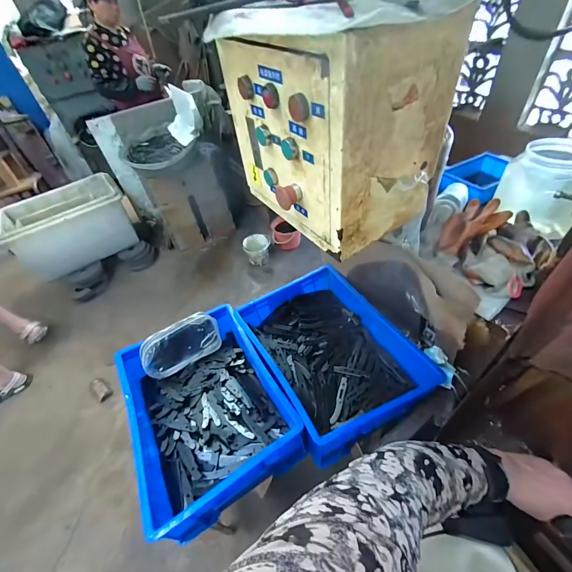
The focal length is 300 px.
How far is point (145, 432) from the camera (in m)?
0.62
